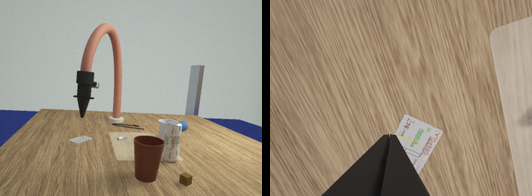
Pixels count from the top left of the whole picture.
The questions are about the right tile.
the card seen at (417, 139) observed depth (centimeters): 22
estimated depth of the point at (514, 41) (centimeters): 19
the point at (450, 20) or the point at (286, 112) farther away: point at (286, 112)
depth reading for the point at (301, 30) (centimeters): 19
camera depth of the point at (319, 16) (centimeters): 19
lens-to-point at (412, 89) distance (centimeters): 21
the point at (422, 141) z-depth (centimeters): 22
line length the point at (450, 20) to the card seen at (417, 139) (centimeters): 14
